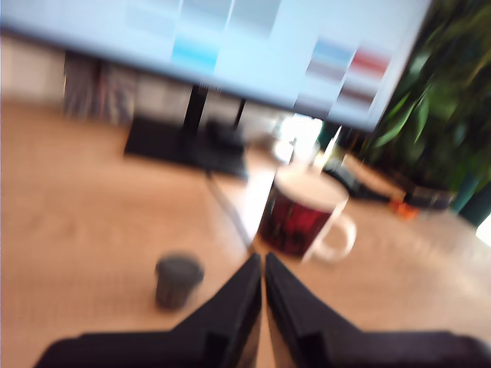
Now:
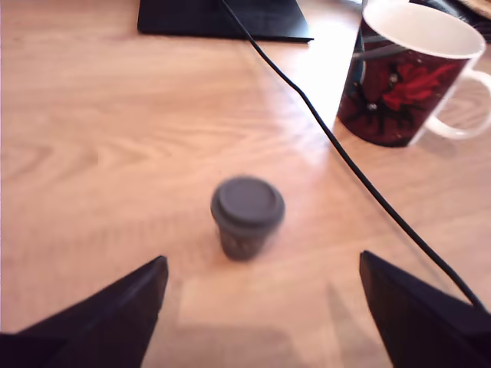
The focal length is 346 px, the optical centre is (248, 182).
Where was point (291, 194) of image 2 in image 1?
[213, 276]
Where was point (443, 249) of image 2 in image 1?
hidden
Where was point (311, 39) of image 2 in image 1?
[250, 178]
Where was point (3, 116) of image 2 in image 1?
[11, 190]
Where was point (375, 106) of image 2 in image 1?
[279, 226]
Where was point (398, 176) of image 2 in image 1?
hidden
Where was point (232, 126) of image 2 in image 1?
[180, 225]
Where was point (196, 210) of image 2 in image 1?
[142, 275]
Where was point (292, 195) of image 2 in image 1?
[214, 276]
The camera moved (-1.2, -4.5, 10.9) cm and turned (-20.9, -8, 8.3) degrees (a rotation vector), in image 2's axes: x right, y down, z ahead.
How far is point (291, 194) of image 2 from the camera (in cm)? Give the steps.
In image 1: (213, 276)
Lens distortion: small
With the camera's turn undone = (213, 276) rotated by (20.9, 8, -8.3) degrees = (267, 148)
Disparity in y = 148 - 194 = -46 px
Pixels from centre = 148 - 182 = -34 px
Depth = (focal length * move down - pixels from centre * move ahead) / disparity = (346 * (-4.5) - (-34) * 10.9) / (-46) = (-1557 - (-370.6)) / (-46) = -1186.4 / (-46) = 25.8 cm
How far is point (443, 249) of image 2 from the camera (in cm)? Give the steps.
In image 1: hidden, so can't triangulate
Depth by eye: about 23.0 cm
